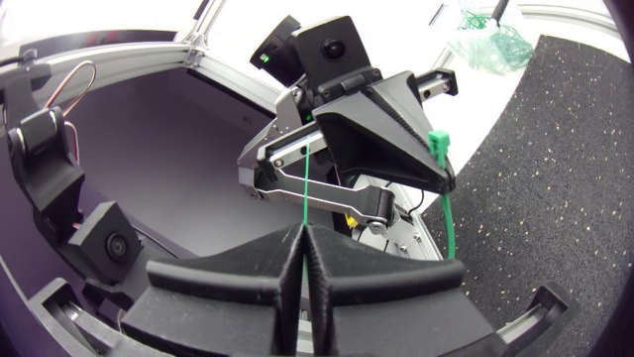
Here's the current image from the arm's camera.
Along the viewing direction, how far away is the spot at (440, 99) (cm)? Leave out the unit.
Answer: 60.2
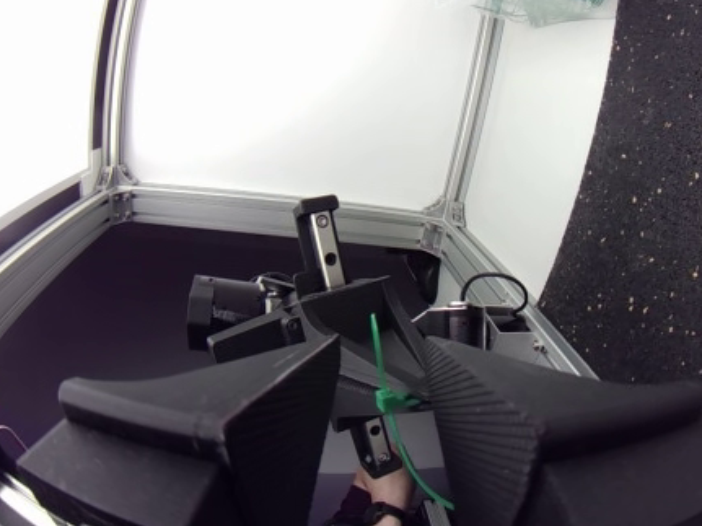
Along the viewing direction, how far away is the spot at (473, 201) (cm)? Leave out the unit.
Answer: 72.0
